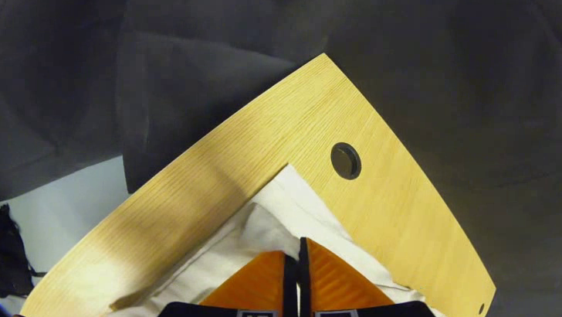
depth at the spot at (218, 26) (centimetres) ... 30
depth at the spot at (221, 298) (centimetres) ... 8
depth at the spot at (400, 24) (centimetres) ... 24
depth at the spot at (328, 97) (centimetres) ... 37
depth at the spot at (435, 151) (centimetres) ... 36
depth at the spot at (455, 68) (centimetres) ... 24
